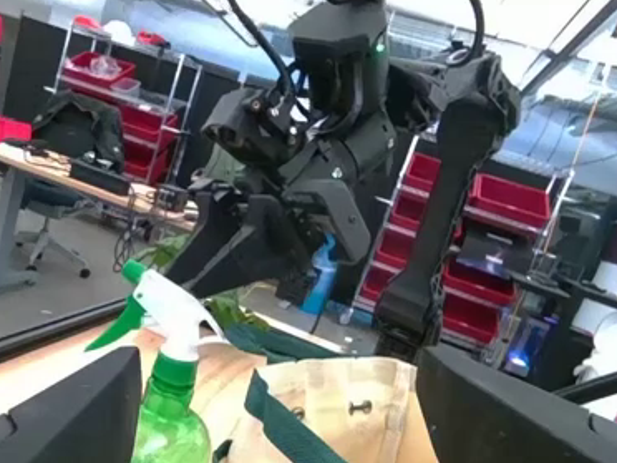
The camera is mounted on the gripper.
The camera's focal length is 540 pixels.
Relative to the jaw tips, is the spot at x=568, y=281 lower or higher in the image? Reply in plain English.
In the image, the spot at x=568, y=281 appears higher than the jaw tips.
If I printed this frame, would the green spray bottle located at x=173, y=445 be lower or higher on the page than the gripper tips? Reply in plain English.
In the frame, the green spray bottle located at x=173, y=445 appears lower than the gripper tips.
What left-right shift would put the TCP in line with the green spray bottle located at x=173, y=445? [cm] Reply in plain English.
From here, 5.3 cm left.
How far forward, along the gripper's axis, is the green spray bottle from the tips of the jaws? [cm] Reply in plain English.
21.1 cm forward.
